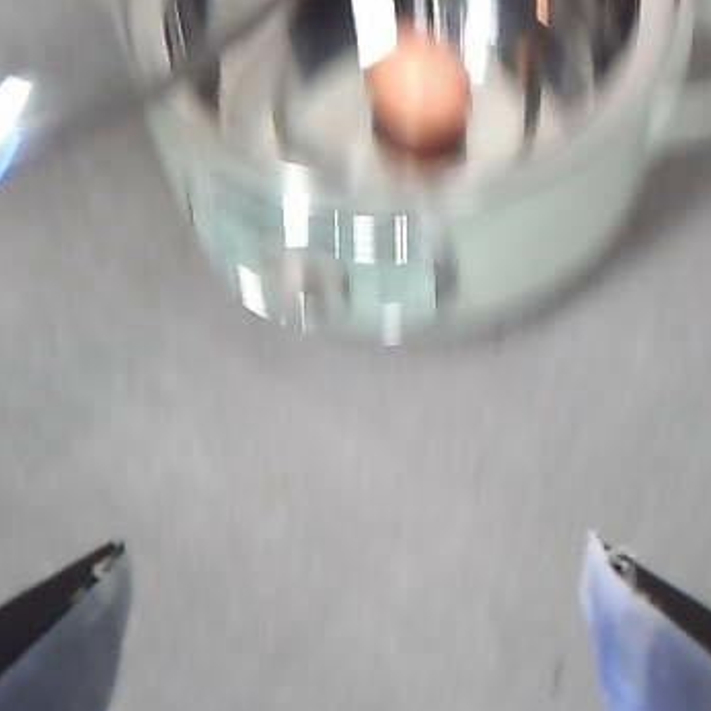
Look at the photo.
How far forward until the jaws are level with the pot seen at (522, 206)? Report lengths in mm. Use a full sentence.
Along the tool axis, the pot seen at (522, 206) sits beyond the tool tip by 242mm.
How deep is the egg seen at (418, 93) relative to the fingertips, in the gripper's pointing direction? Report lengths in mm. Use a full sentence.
The forward distance from the fingertips along the gripper's axis to the egg seen at (418, 93) is 374mm.
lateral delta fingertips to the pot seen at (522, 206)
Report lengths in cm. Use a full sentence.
Measured sideways from the fingers, the position of the pot seen at (522, 206) is 5.8cm right.
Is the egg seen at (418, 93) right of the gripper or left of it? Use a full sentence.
From the hand's current position, the egg seen at (418, 93) is to the right.
